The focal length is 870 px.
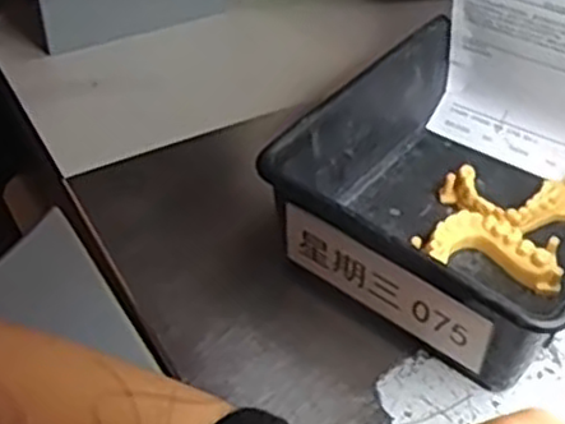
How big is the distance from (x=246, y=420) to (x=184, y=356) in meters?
0.099

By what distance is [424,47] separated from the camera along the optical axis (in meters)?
0.495

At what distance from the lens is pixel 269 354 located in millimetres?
411

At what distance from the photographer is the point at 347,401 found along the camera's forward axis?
1.288ft

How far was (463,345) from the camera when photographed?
1.272ft

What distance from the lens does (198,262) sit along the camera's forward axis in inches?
18.02

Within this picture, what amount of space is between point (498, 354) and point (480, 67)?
20.4 cm

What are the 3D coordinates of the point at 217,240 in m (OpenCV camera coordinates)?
(-0.035, 0.016, 0.470)

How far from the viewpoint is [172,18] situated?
625 mm

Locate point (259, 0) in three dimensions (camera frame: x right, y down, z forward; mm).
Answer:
(-17, -155, 644)

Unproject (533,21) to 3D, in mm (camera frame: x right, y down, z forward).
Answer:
(136, -103, 470)

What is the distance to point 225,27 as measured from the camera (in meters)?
0.606

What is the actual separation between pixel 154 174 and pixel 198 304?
102 mm

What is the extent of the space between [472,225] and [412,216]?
38 mm

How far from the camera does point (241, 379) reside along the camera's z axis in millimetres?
400

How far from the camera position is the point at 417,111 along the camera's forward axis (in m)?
0.521

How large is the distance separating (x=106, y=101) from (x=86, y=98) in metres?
0.013
